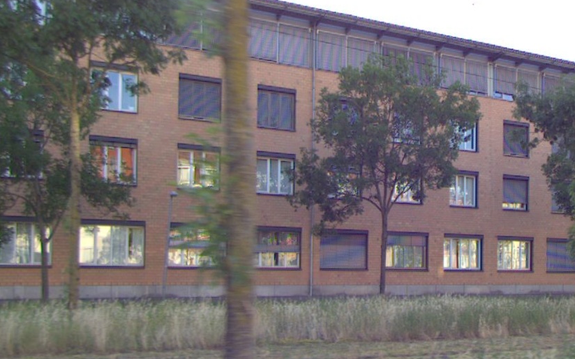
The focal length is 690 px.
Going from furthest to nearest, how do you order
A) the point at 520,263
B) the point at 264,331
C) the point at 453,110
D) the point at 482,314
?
the point at 520,263 → the point at 453,110 → the point at 482,314 → the point at 264,331

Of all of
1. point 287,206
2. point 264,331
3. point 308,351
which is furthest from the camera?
point 287,206

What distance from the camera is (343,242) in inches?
1409

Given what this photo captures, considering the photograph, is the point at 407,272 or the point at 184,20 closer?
the point at 184,20

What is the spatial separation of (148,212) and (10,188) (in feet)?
24.0

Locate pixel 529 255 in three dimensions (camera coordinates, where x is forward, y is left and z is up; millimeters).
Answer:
(39840, -14688, -4325)

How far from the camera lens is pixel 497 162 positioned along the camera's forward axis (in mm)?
39559

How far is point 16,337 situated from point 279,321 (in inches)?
162

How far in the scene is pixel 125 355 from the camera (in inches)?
382

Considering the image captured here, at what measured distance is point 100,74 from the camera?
1519 cm

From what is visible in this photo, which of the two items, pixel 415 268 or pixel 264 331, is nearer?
pixel 264 331

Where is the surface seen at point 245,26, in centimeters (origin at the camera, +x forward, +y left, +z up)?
(320, 17, 65)

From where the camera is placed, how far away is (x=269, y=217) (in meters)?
34.3

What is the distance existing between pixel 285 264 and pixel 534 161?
56.1ft

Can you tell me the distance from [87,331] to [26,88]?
13.2m

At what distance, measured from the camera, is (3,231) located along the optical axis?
25352 millimetres

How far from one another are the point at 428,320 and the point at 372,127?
12.8 m

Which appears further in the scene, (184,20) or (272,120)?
(272,120)

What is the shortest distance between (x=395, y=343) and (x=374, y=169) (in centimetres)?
2057

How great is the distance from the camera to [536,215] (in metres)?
40.3

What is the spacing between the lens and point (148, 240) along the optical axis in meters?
32.2

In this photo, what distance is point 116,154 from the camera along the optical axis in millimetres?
32490

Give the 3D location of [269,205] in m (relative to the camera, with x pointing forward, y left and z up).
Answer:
(34.35, 0.79, -1.26)
